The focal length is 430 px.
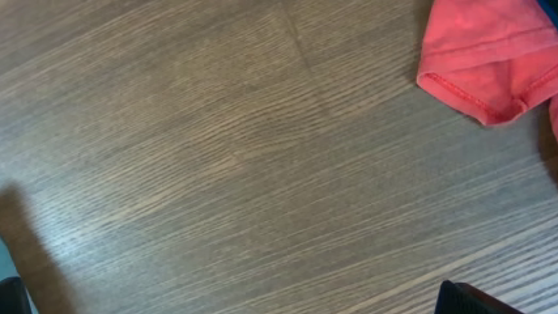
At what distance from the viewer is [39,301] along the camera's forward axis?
309 mm

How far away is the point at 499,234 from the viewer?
0.307 m

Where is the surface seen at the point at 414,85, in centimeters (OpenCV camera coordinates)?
(9.8, -5.2, 31.6)

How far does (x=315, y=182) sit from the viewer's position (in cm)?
31.2

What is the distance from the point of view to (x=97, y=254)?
311mm

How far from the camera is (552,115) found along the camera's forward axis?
0.305 metres

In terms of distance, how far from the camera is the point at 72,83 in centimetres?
32.1

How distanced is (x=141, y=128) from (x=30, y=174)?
9.6cm

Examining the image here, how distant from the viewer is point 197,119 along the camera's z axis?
0.317 m

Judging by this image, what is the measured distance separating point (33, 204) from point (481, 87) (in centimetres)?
34.4

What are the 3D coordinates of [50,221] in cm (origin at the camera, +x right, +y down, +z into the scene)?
(-17.7, 5.0, 31.3)

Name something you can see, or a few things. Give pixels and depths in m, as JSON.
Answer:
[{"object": "red shirt", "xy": [494, 42], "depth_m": 0.303}]

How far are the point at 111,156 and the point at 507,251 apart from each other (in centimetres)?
29.3

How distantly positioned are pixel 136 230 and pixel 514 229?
0.268m

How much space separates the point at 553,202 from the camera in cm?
30.8

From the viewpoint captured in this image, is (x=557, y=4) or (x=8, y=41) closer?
(x=557, y=4)
